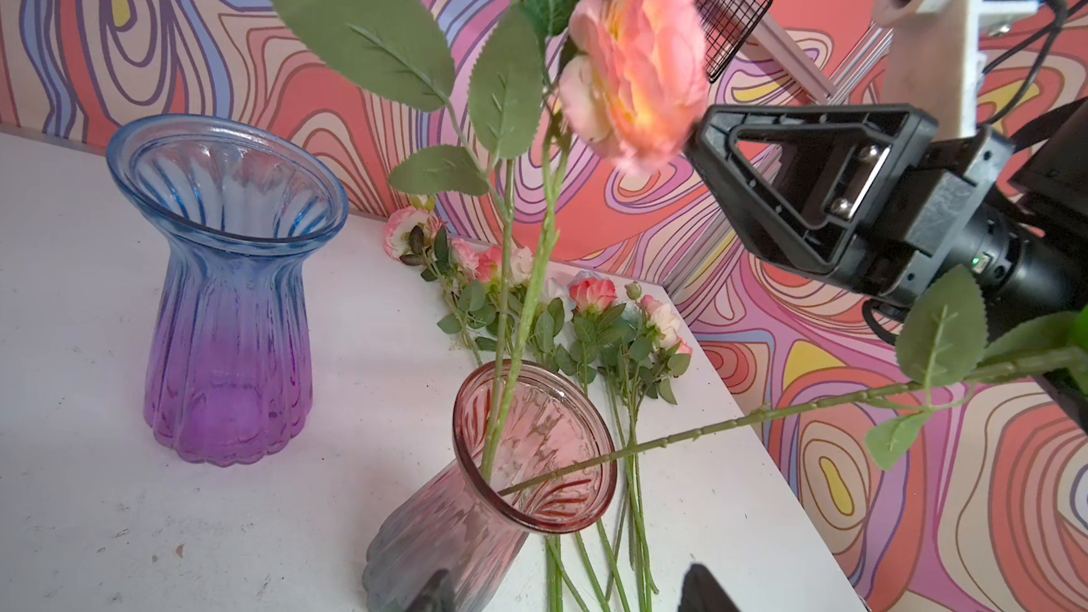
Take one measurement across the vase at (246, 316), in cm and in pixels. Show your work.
True span ~ 22.2 cm
Edges: (218, 118), (266, 454)
Span in the image = sqrt((266 - 218)**2 + (454 - 118)**2) = 339 px
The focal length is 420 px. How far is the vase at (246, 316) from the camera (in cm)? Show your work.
Depth = focal length * true span / span in the image = 420 * 22.2 / 339 = 27.5 cm
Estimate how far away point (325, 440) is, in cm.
38.2
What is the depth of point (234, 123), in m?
0.242
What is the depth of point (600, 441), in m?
0.253
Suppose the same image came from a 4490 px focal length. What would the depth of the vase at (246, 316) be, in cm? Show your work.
Depth = focal length * true span / span in the image = 4490 * 22.2 / 339 = 294.0 cm
